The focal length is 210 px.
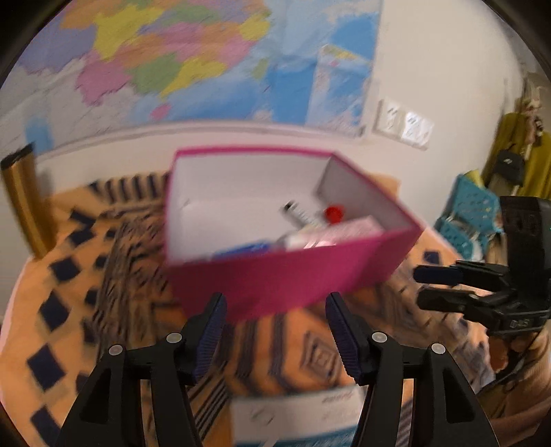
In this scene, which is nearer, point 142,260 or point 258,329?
point 258,329

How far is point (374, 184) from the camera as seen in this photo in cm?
30.7

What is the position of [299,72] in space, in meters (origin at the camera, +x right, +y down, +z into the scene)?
(0.041, -0.312, 0.297)

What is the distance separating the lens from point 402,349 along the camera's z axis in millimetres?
63

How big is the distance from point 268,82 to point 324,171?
0.690 feet

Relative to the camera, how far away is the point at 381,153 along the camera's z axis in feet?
1.524

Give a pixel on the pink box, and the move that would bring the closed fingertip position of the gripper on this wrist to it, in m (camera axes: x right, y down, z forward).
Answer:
(285, 281), offset (0.008, 0.000, 0.052)

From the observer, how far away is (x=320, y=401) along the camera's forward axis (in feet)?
0.458

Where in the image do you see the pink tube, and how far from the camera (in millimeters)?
[330, 234], 264 millimeters

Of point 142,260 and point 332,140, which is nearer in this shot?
point 142,260

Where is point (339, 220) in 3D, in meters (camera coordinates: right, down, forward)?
(0.108, -0.037, 0.352)

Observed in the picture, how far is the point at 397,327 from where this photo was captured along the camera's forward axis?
8.88 inches

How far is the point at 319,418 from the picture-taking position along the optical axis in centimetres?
12.6

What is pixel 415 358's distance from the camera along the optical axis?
6.0 cm

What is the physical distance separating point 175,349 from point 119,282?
218 millimetres

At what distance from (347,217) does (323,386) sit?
292mm

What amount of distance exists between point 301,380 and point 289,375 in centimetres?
1.3

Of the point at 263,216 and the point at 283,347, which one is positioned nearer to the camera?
the point at 283,347

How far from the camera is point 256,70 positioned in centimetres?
27.7
